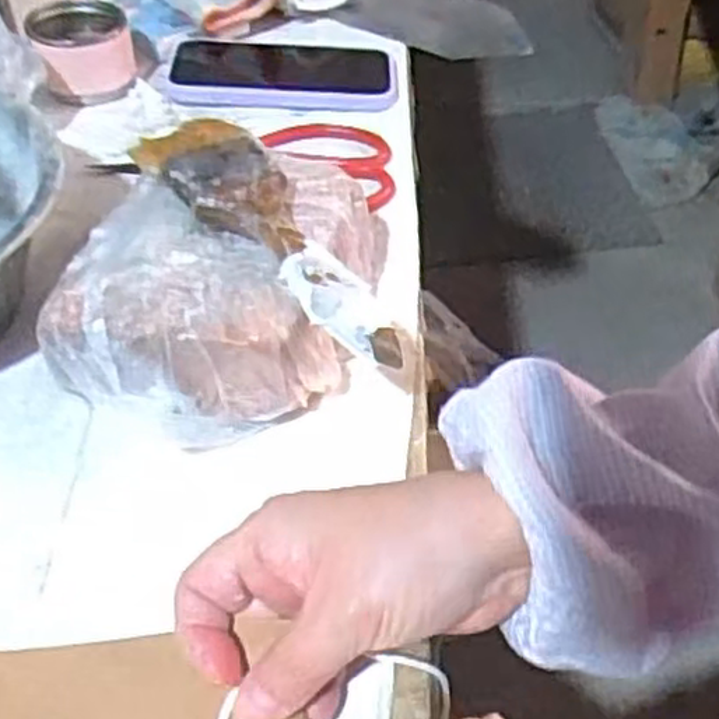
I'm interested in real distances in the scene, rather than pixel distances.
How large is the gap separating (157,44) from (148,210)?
28.9cm

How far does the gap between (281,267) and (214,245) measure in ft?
0.151

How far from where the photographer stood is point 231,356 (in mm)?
415

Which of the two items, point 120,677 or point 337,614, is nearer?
point 337,614

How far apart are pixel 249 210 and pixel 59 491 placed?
159 mm

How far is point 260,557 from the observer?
0.322 m

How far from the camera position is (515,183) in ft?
5.800

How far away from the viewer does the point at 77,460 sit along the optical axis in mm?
458

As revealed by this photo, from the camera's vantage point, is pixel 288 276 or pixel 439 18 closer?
pixel 288 276

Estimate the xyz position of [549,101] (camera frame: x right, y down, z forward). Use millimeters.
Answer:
(396, -535, 2001)

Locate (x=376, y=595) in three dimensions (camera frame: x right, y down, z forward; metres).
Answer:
(0.006, 0.074, 0.298)

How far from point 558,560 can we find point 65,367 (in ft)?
0.798

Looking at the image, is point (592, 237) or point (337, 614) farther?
point (592, 237)

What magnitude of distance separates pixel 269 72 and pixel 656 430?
0.531 metres

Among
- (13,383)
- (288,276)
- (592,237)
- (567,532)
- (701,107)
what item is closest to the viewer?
(567,532)

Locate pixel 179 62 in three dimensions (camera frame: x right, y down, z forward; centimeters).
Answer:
(-13.2, -22.1, 74.4)

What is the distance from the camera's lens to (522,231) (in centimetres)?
170.3

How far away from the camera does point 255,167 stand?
1.532 feet

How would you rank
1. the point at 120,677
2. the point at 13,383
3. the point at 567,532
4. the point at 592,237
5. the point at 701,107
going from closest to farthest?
the point at 567,532
the point at 120,677
the point at 13,383
the point at 592,237
the point at 701,107

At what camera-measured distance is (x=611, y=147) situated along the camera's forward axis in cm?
194.6

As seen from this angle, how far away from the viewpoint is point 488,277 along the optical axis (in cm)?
168.7

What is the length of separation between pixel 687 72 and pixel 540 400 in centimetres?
192.4

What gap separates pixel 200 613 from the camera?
32.8 cm
